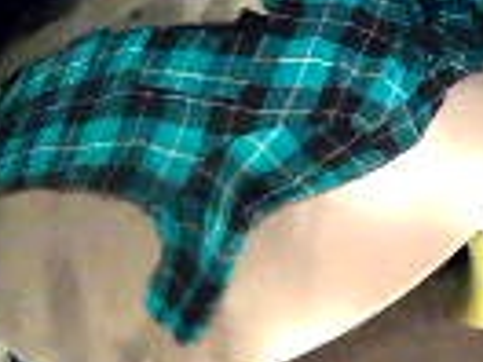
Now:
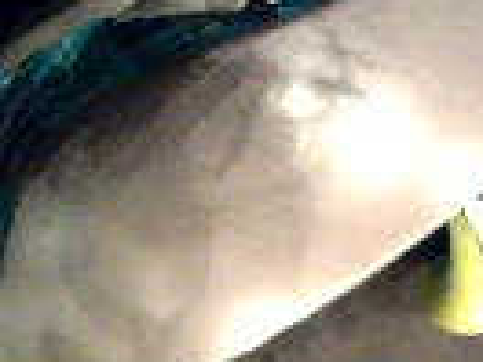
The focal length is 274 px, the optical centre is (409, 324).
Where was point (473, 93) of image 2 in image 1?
[476, 165]
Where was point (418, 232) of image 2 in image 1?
[455, 242]
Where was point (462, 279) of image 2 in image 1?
[482, 278]
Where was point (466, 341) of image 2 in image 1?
out of view
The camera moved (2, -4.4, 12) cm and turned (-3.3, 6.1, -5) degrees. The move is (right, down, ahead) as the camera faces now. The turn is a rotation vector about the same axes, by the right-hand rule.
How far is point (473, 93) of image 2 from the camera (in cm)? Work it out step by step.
Same point in image 1: (476, 165)
Lens distortion: too large to triangulate
Depth: about 10.8 cm
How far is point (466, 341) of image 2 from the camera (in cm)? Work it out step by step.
Same point in image 1: out of view, so can't triangulate
Depth: about 127.9 cm
